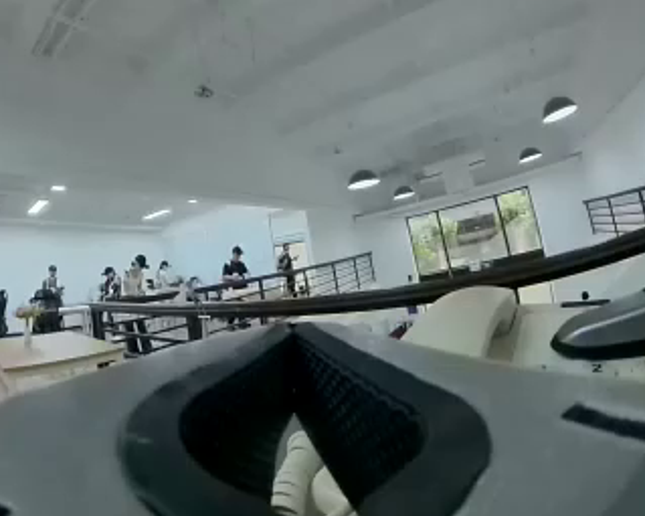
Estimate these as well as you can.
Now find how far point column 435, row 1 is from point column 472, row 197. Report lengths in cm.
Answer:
502.9 centimeters.
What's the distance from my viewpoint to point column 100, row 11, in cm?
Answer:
167.6 centimeters.
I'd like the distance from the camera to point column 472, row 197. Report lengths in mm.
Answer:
6866 millimeters.
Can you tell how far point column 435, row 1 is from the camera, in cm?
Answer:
258.0 centimeters.
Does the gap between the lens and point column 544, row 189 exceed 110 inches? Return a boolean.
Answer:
True
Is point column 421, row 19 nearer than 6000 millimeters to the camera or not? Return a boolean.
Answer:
True
